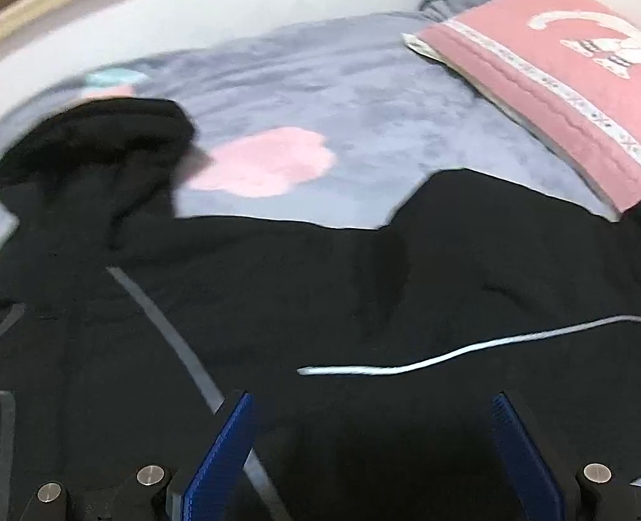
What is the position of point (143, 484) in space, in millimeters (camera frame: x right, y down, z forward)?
(-39, 45, 66)

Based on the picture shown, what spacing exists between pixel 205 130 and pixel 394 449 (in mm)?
382

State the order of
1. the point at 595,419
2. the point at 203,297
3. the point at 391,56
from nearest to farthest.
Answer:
the point at 595,419, the point at 203,297, the point at 391,56

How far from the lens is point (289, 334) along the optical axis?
0.202 m

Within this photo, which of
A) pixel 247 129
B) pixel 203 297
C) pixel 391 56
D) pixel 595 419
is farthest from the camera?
pixel 391 56

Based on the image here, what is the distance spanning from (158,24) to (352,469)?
0.774m

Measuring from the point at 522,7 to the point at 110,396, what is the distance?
0.670 m

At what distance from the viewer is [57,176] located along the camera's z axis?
0.328 meters

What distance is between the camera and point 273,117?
1.384 feet

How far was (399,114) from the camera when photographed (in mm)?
413

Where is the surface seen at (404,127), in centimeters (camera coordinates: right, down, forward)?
(8.5, -14.2, 38.9)

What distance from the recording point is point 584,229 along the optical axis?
228 mm

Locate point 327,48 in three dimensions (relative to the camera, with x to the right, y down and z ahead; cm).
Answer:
(0.0, -34.7, 56.9)

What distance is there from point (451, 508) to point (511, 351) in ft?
0.281

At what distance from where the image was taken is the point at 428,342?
0.615 ft

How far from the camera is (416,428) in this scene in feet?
0.507

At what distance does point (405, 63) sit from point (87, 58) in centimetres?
59.8

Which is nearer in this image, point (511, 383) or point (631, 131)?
point (511, 383)

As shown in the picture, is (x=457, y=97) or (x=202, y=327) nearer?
(x=202, y=327)

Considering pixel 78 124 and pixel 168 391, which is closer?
pixel 168 391

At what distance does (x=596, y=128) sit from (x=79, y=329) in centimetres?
48.5

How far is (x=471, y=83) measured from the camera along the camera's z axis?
1.571 ft

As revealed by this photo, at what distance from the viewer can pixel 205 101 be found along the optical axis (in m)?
0.467
